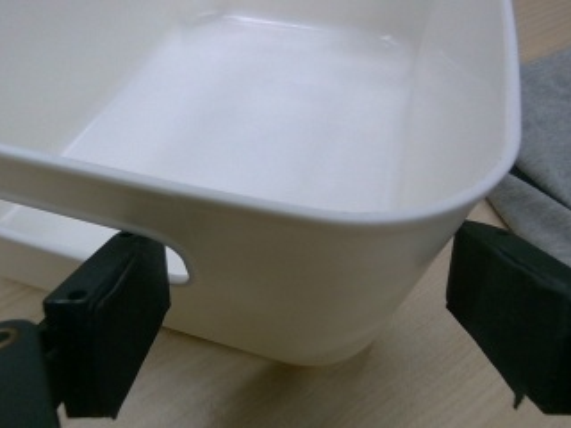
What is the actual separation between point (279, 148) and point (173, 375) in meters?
0.127

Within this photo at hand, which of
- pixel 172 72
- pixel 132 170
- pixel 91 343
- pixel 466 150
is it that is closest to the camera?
pixel 91 343

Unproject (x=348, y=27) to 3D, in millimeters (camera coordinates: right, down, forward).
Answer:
(46, -137, 285)

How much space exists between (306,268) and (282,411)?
0.083 m

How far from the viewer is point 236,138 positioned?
21.8 centimetres

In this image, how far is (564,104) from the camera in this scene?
0.232 meters

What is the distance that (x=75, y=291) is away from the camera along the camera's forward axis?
65mm

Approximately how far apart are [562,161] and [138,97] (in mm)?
244

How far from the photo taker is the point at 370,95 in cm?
24.5

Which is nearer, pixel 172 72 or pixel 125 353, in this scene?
pixel 125 353

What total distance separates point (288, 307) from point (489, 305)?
4.3 cm

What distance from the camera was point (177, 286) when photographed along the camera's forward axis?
0.320ft

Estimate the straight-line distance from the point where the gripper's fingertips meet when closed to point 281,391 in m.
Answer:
0.062

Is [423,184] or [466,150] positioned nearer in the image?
[466,150]

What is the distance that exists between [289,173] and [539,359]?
14.9 cm

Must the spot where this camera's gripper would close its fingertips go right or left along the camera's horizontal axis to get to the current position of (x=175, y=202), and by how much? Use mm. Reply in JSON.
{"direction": "left", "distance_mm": 27}

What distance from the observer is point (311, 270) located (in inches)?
2.95

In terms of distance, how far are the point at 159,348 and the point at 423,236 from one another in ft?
0.379

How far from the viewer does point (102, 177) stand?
0.071 metres

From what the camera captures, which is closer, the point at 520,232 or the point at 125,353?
the point at 125,353

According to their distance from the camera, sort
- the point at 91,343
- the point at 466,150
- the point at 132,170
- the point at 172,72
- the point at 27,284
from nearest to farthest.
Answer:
the point at 91,343, the point at 466,150, the point at 27,284, the point at 132,170, the point at 172,72

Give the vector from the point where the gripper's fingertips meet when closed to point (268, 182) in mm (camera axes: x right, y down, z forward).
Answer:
(-16, -24, 86)

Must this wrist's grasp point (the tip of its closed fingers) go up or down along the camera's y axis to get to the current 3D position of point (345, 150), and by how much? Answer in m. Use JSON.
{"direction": "up", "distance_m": 0.043}

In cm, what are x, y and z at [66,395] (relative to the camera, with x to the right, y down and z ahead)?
(-3.8, 3.1, 6.6)

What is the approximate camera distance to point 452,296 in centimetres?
9.4

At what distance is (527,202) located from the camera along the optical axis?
196 millimetres

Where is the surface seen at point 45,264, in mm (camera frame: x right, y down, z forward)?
(-77, 16, 122)
